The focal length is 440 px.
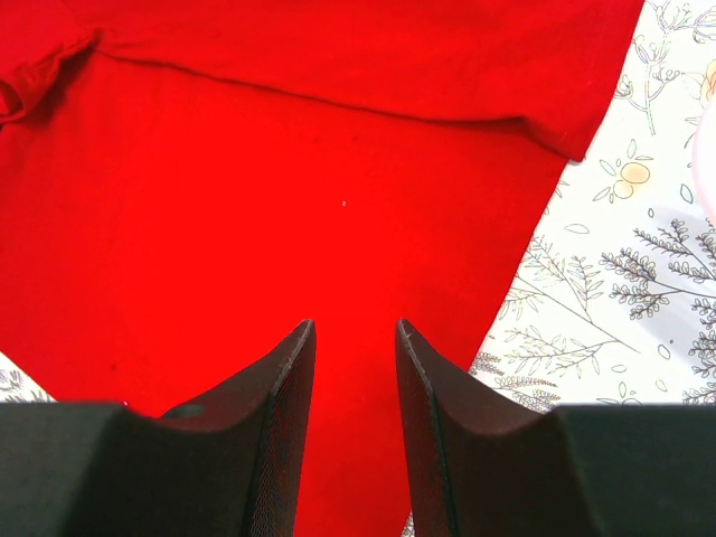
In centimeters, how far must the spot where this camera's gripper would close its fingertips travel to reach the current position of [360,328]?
9.7

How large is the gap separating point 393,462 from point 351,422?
0.030 metres

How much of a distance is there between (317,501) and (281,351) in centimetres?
16.2

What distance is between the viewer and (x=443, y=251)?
0.238 meters

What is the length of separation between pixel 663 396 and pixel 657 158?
0.115m

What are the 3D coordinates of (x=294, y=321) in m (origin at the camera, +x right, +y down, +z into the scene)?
(-0.037, 0.028, 0.258)

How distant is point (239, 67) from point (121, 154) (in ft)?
0.364

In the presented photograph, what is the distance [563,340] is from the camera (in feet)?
0.705

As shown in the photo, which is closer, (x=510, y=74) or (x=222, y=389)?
(x=222, y=389)

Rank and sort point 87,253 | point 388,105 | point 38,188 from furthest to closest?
1. point 38,188
2. point 87,253
3. point 388,105

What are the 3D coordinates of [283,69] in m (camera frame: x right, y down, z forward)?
(-0.049, -0.134, 0.289)

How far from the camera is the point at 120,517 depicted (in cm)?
3.6

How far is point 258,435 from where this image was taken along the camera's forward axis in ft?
0.222

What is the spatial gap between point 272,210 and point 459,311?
130mm

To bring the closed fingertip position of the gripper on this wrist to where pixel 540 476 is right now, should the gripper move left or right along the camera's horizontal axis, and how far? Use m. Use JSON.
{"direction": "right", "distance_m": 0.017}

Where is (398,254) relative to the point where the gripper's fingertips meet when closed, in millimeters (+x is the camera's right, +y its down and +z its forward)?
(24, -30, 96)

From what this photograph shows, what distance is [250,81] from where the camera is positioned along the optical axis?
29.6cm

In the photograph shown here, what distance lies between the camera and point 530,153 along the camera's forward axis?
0.232 metres

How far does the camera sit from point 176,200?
30.0cm

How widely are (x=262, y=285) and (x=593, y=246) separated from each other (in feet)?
0.605

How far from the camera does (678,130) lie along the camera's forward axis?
0.704ft

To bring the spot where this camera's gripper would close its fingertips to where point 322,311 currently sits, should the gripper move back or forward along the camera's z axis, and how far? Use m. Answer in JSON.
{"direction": "forward", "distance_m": 0.104}

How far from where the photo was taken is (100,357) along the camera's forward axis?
29.9 cm

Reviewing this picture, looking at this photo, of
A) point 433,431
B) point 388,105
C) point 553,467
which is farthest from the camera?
point 388,105

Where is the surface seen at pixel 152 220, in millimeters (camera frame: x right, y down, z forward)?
(-143, -36, 303)

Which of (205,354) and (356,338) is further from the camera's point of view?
(205,354)
